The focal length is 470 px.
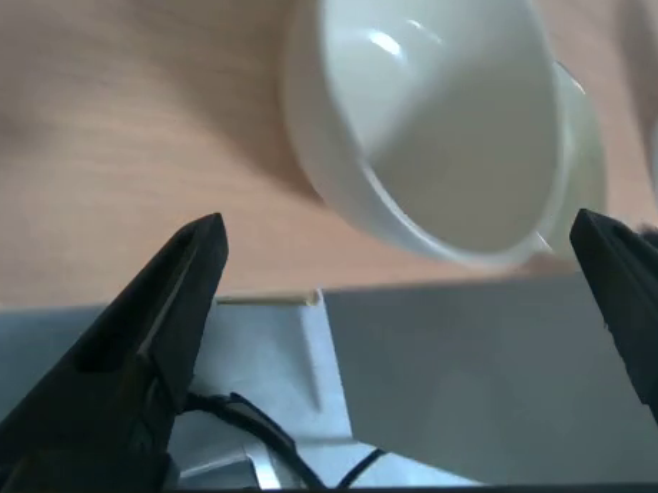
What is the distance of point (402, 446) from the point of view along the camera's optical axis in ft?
2.964

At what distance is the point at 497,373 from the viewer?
0.692 meters

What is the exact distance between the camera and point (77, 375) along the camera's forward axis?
0.081 meters

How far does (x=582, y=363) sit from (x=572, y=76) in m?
0.414

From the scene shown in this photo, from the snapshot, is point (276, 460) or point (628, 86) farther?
point (276, 460)

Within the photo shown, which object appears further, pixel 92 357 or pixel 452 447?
pixel 452 447

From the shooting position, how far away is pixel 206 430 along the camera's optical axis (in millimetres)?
741

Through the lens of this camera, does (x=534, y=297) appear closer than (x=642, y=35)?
No

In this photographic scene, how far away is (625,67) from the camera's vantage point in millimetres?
404

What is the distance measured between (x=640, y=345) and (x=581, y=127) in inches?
10.71

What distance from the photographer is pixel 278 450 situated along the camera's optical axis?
0.759 metres

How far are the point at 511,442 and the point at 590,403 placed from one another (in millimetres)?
154

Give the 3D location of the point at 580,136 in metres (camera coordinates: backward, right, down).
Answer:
(-0.317, 0.180, -0.079)

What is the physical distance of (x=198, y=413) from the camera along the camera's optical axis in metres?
0.757

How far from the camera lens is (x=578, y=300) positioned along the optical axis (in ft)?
1.901

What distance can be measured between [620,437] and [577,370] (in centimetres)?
9.5

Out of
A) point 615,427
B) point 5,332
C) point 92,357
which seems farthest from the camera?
point 5,332

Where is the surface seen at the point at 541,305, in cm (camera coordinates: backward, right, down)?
(-62.2, 29.7, 8.2)

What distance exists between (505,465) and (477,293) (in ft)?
0.903

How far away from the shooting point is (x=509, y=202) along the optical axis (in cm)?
23.1

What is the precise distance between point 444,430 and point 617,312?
2.535 feet

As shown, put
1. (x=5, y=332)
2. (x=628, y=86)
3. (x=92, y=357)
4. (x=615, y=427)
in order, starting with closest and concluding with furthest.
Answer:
1. (x=92, y=357)
2. (x=628, y=86)
3. (x=615, y=427)
4. (x=5, y=332)

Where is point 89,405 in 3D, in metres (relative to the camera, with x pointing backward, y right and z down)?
(-0.075, -0.037, 0.025)
